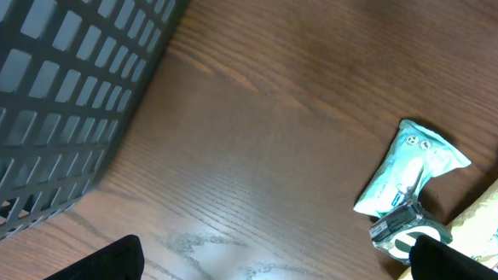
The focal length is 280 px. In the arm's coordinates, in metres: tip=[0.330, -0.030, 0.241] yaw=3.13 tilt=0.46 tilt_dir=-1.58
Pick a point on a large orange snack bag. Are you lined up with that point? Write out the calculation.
Large orange snack bag: pixel (496, 230)
Spot straight below the gripper: (272, 183)
Error right in the image ≈ 0.238 m
Error up in the image ≈ -0.042 m
Image right, in the arm's axes = (cos(yaw), sin(yaw)) = (cos(3.13), sin(3.13)) = (-1.000, 0.012)
Image up, in the arm's axes = (-sin(yaw), cos(yaw)) = (-0.012, -1.000)
Move = error right × image right + error up × image up = 0.238 × (-1.000, 0.012) + (-0.042) × (-0.012, -1.000) = (-0.237, 0.045) m
Goal = tip + move = (0.330, -0.030) + (-0.237, 0.045) = (0.093, 0.015) m
Length of the move = √((-0.237)² + 0.045²) = 0.241 m
Lined up (within 0.02 m)? 0.241 ≥ 0.02, so no
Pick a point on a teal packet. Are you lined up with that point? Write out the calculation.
Teal packet: pixel (422, 157)
Spot straight below the gripper: (272, 183)
Error right in the image ≈ 0.168 m
Error up in the image ≈ 0.034 m
Image right, in the arm's axes = (cos(yaw), sin(yaw)) = (cos(3.13), sin(3.13)) = (-1.000, 0.012)
Image up, in the arm's axes = (-sin(yaw), cos(yaw)) = (-0.012, -1.000)
Move = error right × image right + error up × image up = 0.168 × (-1.000, 0.012) + 0.034 × (-0.012, -1.000) = (-0.168, -0.032) m
Goal = tip + move = (0.330, -0.030) + (-0.168, -0.032) = (0.162, -0.062) m
Length of the move = √((-0.168)² + (-0.032)²) = 0.171 m
Lined up (within 0.02 m)? 0.171 ≥ 0.02, so no
